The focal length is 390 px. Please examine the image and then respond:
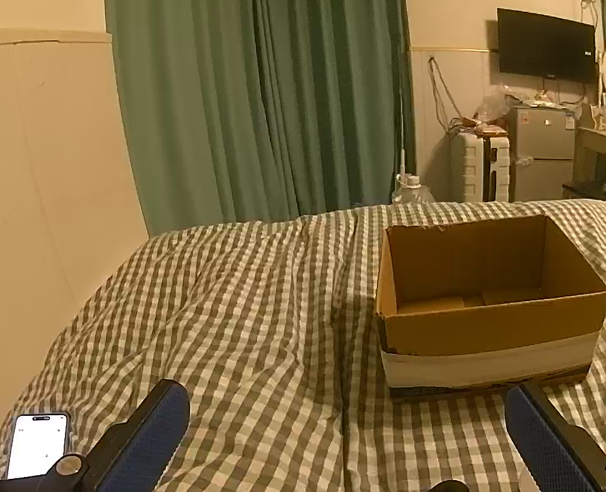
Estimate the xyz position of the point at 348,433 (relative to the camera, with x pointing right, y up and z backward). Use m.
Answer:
(0.038, -0.166, -0.309)

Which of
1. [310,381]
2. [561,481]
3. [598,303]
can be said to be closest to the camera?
[561,481]

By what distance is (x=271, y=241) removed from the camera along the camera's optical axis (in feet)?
2.078

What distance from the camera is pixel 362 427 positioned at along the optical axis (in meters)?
0.313

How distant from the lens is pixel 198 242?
65.6cm

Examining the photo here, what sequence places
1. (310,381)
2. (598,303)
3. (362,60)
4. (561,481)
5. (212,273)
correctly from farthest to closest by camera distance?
(362,60) > (212,273) > (310,381) > (598,303) > (561,481)

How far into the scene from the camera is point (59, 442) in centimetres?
27.0

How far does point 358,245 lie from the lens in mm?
597

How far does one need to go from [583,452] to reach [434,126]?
91.64 inches

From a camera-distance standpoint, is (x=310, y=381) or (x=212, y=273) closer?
(x=310, y=381)

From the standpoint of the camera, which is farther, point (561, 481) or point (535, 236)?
point (535, 236)

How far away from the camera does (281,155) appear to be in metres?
2.263

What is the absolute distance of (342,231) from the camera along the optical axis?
0.647 metres

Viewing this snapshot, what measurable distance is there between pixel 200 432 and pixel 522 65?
2474mm

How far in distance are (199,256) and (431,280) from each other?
14.21 inches

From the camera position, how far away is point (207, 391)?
1.057ft

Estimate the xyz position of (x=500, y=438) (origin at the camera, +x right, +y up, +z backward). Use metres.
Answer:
(0.165, -0.165, -0.265)

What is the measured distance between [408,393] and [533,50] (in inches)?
94.14

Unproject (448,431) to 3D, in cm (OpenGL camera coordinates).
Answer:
(12.4, -16.2, -28.8)

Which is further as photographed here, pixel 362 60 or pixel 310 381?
pixel 362 60

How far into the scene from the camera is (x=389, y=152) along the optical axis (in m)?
2.092

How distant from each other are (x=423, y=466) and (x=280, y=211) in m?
2.184

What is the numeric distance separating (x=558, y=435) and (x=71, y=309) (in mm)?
676
